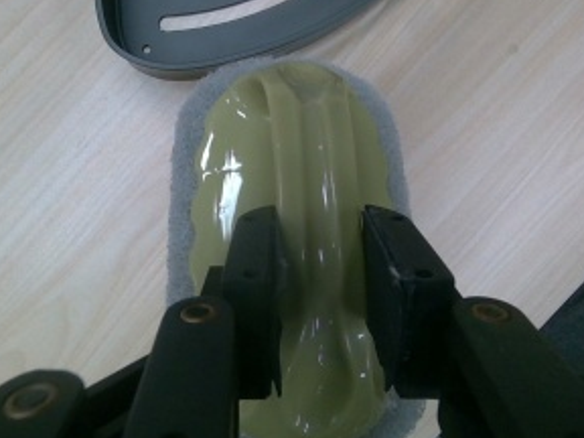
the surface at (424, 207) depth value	11.0 inches
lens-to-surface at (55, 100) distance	9.3 inches
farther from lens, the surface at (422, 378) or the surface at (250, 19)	the surface at (250, 19)
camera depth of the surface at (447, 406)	3.0 inches
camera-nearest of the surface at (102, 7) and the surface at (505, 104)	the surface at (102, 7)
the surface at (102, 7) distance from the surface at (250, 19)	3.1 inches
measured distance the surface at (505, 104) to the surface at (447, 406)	9.8 inches
